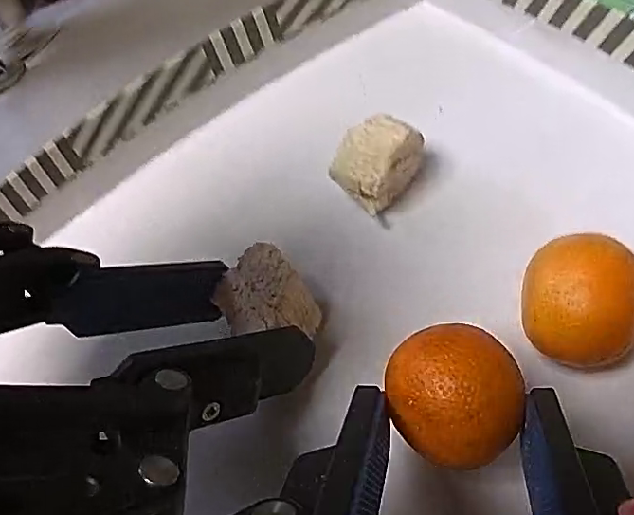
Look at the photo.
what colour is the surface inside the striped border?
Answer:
white
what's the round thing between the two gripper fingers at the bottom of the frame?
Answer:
It looks like a small orange or mandarin.
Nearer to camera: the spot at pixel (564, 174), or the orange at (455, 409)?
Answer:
Of the spot at pixel (564, 174) and the orange at (455, 409), the lower depth value goes to the orange at (455, 409).
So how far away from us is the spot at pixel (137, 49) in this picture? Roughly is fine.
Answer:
The spot at pixel (137, 49) is at a depth of 206 centimeters.
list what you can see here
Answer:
two oranges, two beige chunks, black gripper jaws, white tray, striped tape
